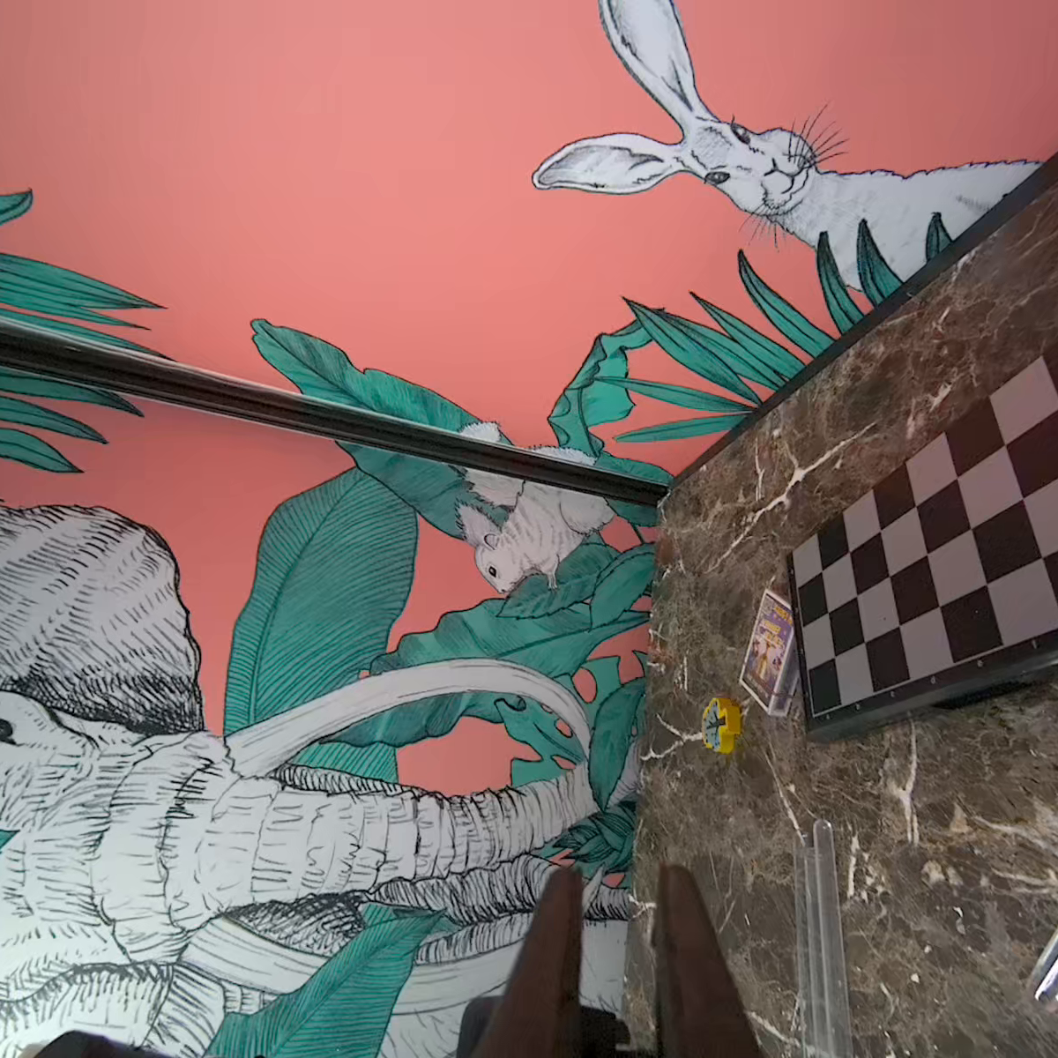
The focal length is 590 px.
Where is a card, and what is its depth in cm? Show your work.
Pixel: (768, 651)
Endpoints: (761, 708), (789, 602)
Apparent size = √((789 - 761)² + (708 - 602)²) = 110 px
True size ≈ 9.2 cm
Distance from the camera = focal length × true size / apparent size = 590 × 9.2 / 110 = 49.3 cm
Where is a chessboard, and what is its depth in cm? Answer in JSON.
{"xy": [1015, 550], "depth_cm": 30.6}
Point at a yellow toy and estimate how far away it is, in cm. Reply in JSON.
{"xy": [723, 728], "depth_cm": 58.4}
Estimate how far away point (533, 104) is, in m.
0.396
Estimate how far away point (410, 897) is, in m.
0.724
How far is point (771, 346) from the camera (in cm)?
59.0
